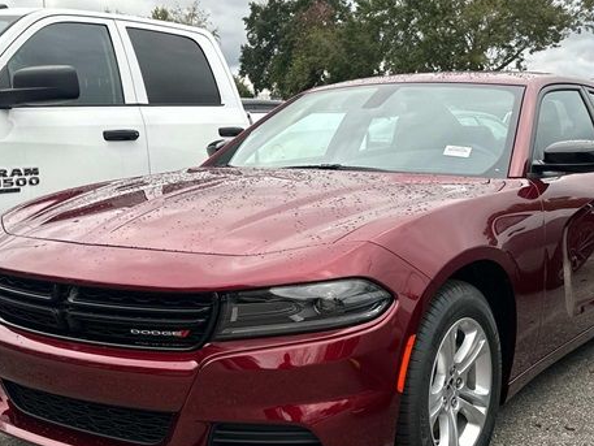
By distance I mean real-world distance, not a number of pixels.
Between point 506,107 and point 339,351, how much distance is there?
5.95 feet

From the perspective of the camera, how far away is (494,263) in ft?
9.52

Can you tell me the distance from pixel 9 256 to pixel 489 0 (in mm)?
40358

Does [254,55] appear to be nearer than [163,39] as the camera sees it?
No

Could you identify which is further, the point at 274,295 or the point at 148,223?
the point at 148,223

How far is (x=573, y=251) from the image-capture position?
11.3 feet

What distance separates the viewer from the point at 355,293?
2.35 meters

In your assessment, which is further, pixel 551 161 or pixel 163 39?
pixel 163 39

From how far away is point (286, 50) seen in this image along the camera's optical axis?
72.1m

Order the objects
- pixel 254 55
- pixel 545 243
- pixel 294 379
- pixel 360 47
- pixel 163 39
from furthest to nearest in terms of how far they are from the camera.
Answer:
1. pixel 254 55
2. pixel 360 47
3. pixel 163 39
4. pixel 545 243
5. pixel 294 379

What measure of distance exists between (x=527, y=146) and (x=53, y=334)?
208 cm

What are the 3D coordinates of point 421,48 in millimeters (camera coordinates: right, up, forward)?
(6534, 9107, 41796)

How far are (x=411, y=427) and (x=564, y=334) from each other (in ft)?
4.39

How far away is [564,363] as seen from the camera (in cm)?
428

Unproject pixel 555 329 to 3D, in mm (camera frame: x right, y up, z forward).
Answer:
(1115, -459, 3382)

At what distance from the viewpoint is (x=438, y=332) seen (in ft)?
8.34

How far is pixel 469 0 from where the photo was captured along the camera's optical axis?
1601 inches

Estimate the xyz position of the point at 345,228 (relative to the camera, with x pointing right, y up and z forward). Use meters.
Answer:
(0.15, -0.02, 2.51)

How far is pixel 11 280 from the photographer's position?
2690mm

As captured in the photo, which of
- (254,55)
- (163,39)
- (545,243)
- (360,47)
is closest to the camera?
(545,243)

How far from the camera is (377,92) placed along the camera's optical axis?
4.01 m

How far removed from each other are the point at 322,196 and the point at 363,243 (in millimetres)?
530

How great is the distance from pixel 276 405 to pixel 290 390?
6 centimetres
